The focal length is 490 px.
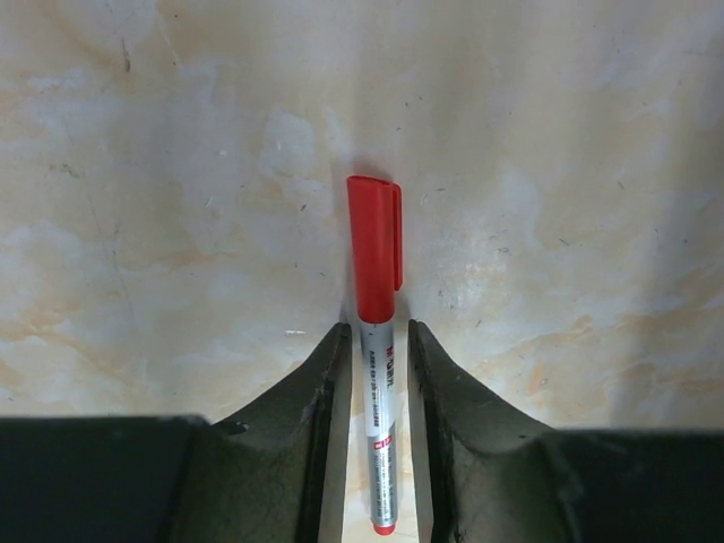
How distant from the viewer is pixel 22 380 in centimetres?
15.0

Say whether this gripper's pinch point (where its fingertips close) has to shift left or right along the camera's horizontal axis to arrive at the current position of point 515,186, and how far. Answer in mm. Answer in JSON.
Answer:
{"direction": "right", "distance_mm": 38}

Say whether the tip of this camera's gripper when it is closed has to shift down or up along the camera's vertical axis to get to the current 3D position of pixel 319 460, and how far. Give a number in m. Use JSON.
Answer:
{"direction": "down", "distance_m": 0.019}

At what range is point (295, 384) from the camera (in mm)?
102

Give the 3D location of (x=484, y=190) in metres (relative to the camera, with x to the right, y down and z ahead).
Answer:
(0.034, -0.023, 0.135)

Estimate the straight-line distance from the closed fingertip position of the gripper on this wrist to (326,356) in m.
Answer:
0.031

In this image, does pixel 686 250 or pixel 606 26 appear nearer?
pixel 606 26

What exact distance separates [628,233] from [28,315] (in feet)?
0.582

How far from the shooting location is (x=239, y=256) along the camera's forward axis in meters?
0.138

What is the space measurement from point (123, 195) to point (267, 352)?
61 mm

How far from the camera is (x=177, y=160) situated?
124mm

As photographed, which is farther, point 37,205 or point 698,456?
point 37,205

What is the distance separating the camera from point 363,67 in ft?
0.386

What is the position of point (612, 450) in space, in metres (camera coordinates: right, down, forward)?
(0.018, 0.013, 0.034)

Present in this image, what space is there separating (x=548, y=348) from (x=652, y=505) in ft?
0.467

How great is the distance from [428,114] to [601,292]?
0.083 m

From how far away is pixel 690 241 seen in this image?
5.88 inches

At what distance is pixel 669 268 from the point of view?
0.154m

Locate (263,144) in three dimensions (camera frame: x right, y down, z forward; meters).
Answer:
(-0.025, -0.032, 0.124)

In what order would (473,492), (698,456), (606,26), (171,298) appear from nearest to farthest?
(698,456), (473,492), (606,26), (171,298)

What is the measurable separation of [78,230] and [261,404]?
0.077 m

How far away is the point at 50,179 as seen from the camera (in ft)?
0.405

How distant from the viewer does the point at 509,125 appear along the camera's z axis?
0.127 m

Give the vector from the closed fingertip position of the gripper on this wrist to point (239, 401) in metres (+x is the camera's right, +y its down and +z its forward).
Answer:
(-0.046, 0.023, 0.013)

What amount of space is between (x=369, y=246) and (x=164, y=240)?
5.5 centimetres

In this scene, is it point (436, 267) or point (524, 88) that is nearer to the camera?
point (524, 88)

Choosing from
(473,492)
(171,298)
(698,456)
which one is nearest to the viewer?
(698,456)
